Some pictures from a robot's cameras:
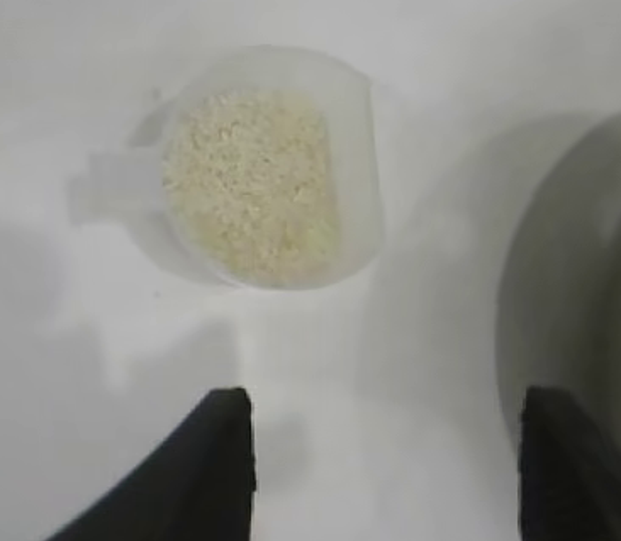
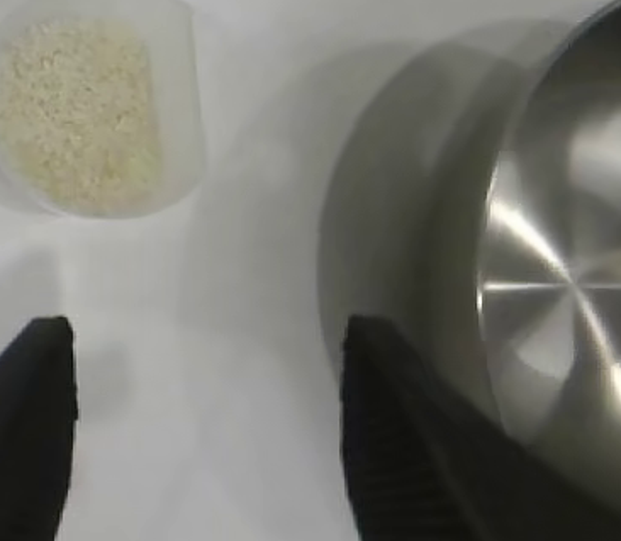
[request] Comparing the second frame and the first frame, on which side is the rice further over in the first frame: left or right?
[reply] Right
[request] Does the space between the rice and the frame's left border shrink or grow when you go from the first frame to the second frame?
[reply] Shrink
